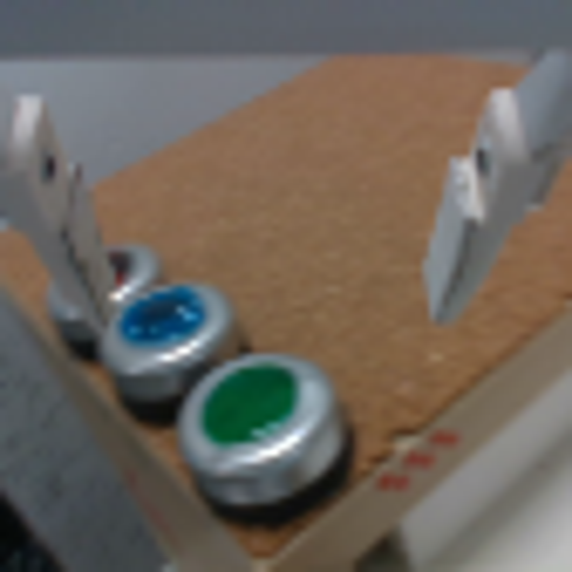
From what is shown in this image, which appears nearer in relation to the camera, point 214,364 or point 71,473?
point 214,364

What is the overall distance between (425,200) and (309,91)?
0.251 meters

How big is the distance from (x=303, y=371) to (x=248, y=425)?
0.034 metres

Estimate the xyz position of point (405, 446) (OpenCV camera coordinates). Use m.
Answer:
(0.048, 0.068, 0.306)

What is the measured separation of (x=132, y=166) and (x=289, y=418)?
1.342ft

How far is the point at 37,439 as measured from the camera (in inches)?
49.73

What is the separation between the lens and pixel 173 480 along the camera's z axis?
335 mm

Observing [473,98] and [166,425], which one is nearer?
[166,425]

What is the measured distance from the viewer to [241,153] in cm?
59.3

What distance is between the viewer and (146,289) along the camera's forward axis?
15.55 inches

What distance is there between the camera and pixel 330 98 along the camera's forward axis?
25.00 inches

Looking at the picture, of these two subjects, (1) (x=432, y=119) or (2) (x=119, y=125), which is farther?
(2) (x=119, y=125)

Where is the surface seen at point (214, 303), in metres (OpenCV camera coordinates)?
(-0.039, 0.008, 0.352)

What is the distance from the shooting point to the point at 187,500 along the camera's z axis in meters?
0.338

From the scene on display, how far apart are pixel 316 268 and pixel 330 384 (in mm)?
138

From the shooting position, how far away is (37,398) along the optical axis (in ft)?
4.072

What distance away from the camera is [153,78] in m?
1.168
